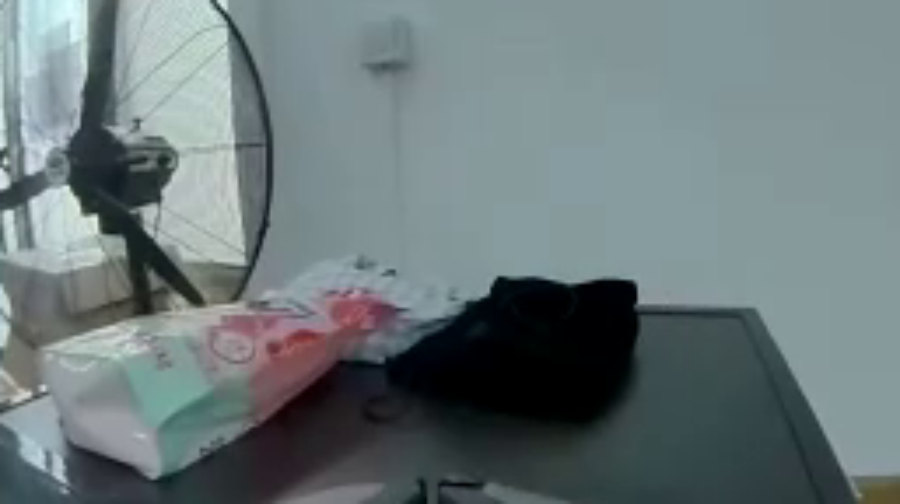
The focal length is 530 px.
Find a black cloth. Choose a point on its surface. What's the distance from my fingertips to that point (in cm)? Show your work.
Where the fingertips would meet: pixel (407, 466), depth ≈ 10.7 cm
Black cloth: pixel (527, 337), depth ≈ 43.5 cm
Forward = object depth − fingertip depth = 43.5 − 10.7 = 32.8 cm
Right of the fingertips ≈ 7.9 cm
Down from the fingertips ≈ 4.8 cm
Straight-line distance = √(forward² + right² + down²) = √(32.8² + 7.9² + 4.8²) = 34.1 cm
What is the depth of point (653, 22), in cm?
76.1
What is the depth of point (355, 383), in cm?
42.2
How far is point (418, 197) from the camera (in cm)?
96.0
